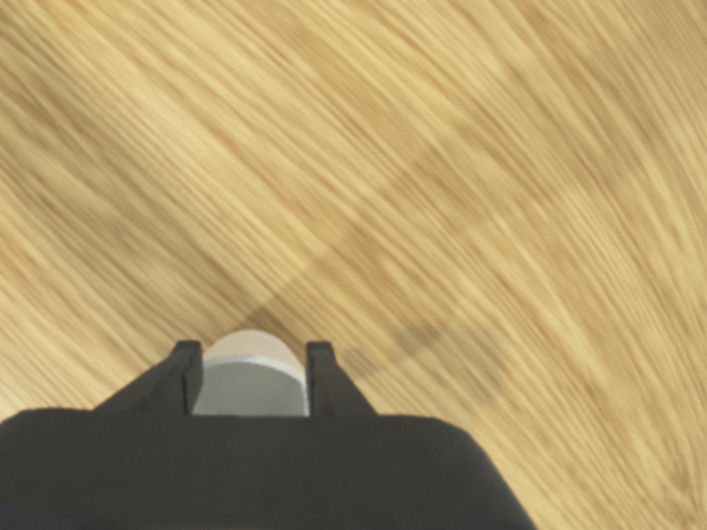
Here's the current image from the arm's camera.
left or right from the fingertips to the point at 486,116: right
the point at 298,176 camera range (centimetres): 23.5
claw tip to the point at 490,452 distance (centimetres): 19.2
